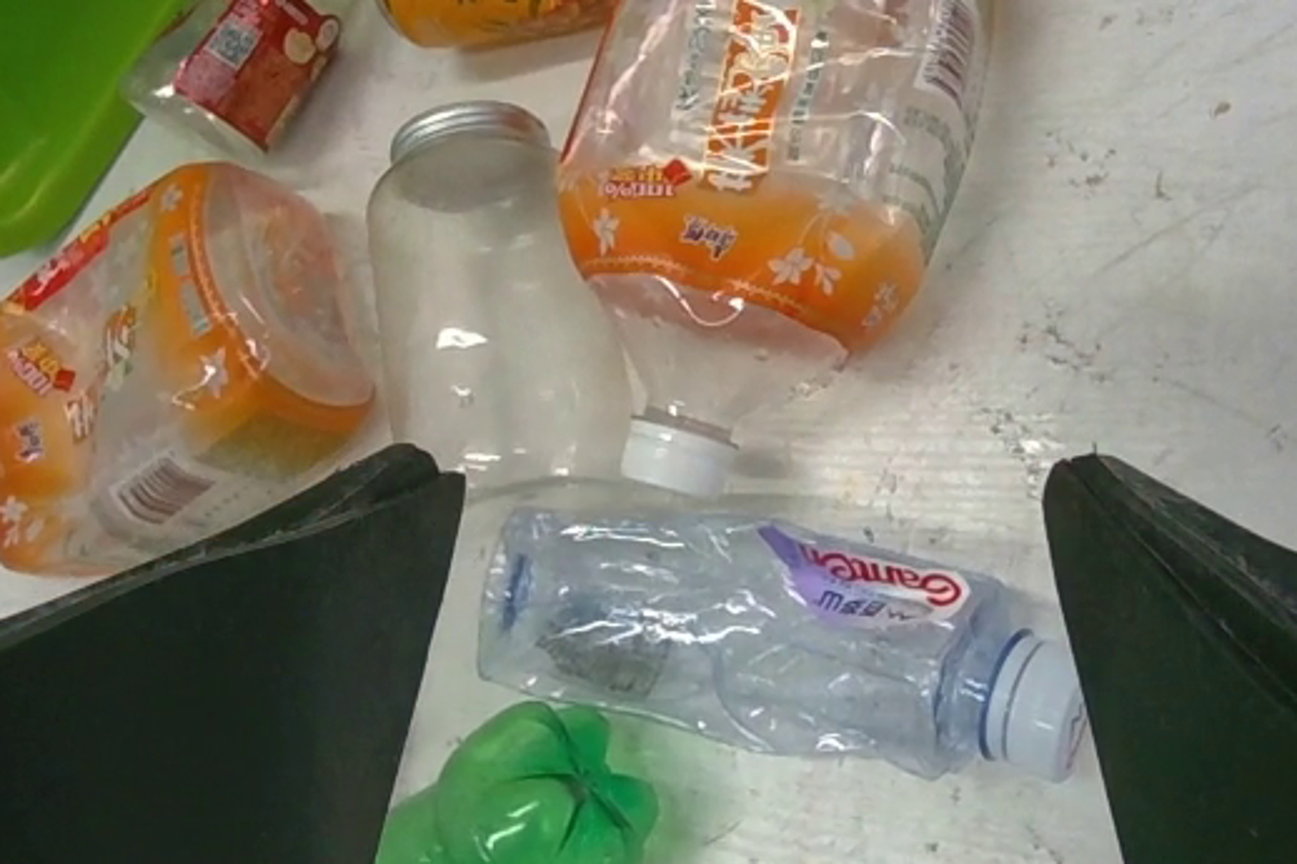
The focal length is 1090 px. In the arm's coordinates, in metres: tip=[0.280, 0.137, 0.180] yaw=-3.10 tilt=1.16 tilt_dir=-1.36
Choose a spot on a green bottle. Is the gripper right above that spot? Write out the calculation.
Green bottle: pixel (514, 842)
Where the gripper would land: (986, 547)
Offset right in the image: about -0.119 m
Offset up in the image: about -0.077 m
Image right, in the arm's axes = (cos(yaw), sin(yaw)) = (cos(-3.10), sin(-3.10)) = (-0.999, -0.042)
Image up, in the arm's axes = (-sin(yaw), cos(yaw)) = (0.042, -0.999)
Move = offset right * image right + offset up * image up = -0.119 * (-0.999, -0.042) + (-0.077) * (0.042, -0.999) = (0.116, 0.082) m
New position = tip + move = (0.280, 0.137) + (0.116, 0.082) = (0.396, 0.219) m
Length of the move = sqrt(0.116^2 + 0.082^2) = 0.142 m
Lined up (within 0.02 m)? 0.142 >= 0.02, so no
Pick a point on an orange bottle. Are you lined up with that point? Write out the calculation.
Orange bottle: pixel (772, 133)
Where the gripper would land: (986, 547)
Offset right in the image: about -0.042 m
Offset up in the image: about 0.109 m
Image right, in the arm's axes = (cos(yaw), sin(yaw)) = (cos(-3.10), sin(-3.10)) = (-0.999, -0.042)
Image up, in the arm's axes = (-sin(yaw), cos(yaw)) = (0.042, -0.999)
Move = offset right * image right + offset up * image up = -0.042 * (-0.999, -0.042) + 0.109 * (0.042, -0.999) = (0.047, -0.107) m
New position = tip + move = (0.280, 0.137) + (0.047, -0.107) = (0.327, 0.030) m
Length of the move = sqrt(0.047^2 + (-0.107)^2) = 0.117 m
Lined up (within 0.02 m)? 0.117 >= 0.02, so no
